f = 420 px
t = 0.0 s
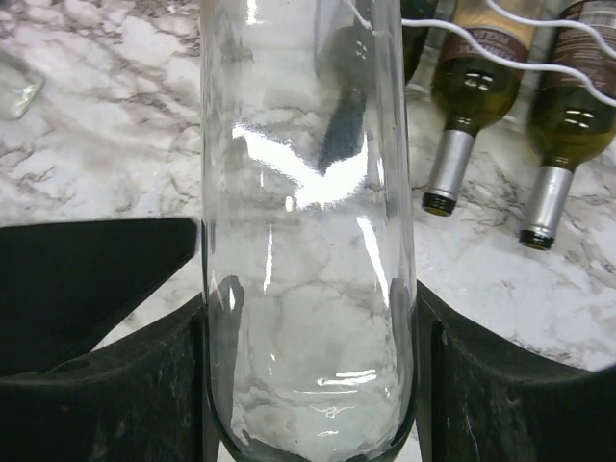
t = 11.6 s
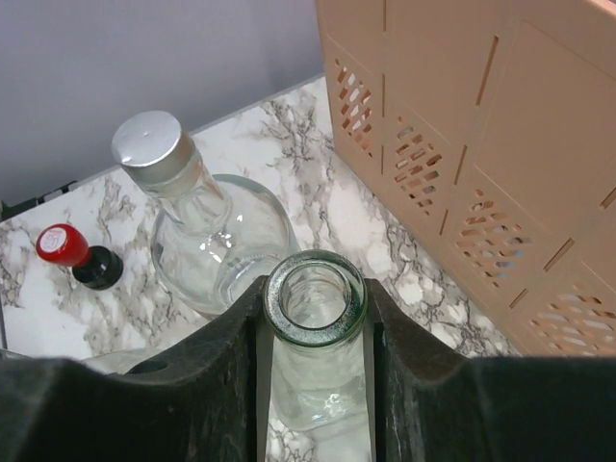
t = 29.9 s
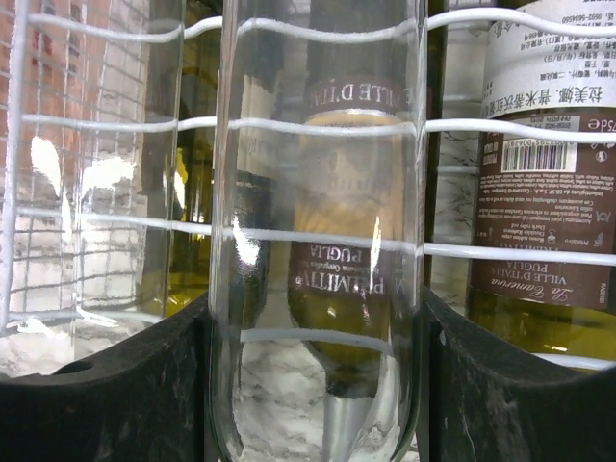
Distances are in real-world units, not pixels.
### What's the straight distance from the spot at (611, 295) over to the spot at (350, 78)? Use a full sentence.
As the crow flies, the spot at (611, 295) to the spot at (350, 78) is 13.7 cm.

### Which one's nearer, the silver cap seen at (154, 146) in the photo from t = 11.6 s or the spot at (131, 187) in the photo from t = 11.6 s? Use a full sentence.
Of the silver cap seen at (154, 146) in the photo from t = 11.6 s and the spot at (131, 187) in the photo from t = 11.6 s, the lower depth value goes to the silver cap seen at (154, 146) in the photo from t = 11.6 s.

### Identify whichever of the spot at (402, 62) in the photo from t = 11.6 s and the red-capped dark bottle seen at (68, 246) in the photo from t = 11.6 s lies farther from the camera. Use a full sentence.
For the spot at (402, 62) in the photo from t = 11.6 s versus the red-capped dark bottle seen at (68, 246) in the photo from t = 11.6 s, the deeper object is the red-capped dark bottle seen at (68, 246) in the photo from t = 11.6 s.

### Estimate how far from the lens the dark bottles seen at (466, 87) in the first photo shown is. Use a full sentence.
The distance between the lens and the dark bottles seen at (466, 87) in the first photo shown is 33.5 cm.

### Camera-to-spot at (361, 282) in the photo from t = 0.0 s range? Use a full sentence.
The image puts the spot at (361, 282) in the photo from t = 0.0 s at a depth of 11.6 cm.

